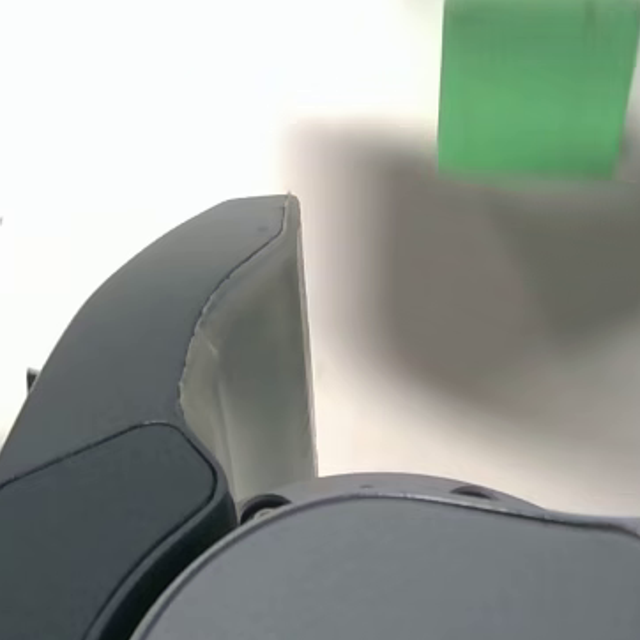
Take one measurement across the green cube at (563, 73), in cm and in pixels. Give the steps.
Real size ≈ 3.9 cm
Endpoints: (442, 70), (629, 76)
Size in the image = √((629 - 442)² + (76 - 70)²) = 187 px
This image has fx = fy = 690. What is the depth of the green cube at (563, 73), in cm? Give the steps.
Distance from the camera = focal length · real size / size in the image = 690 · 3.9 / 187 = 14.4 cm
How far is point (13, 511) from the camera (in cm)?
6.7
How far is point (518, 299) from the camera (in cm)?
22.3
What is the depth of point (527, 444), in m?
0.253
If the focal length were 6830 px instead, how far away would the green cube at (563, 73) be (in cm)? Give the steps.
Distance from the camera = focal length · real size / size in the image = 6830 · 3.9 / 187 = 142.4 cm
